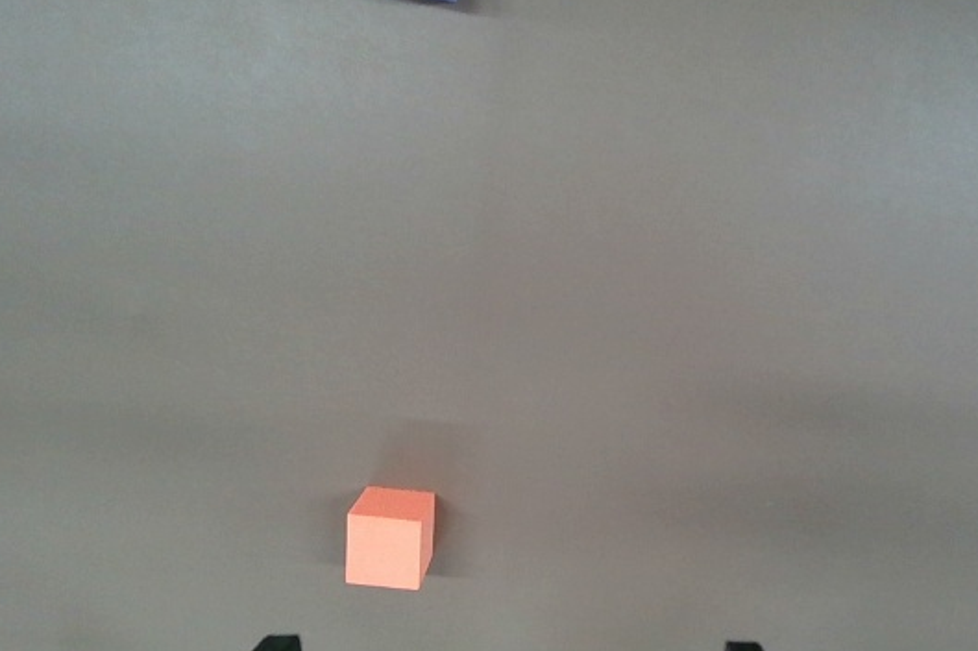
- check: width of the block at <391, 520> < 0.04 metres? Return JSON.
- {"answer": false}
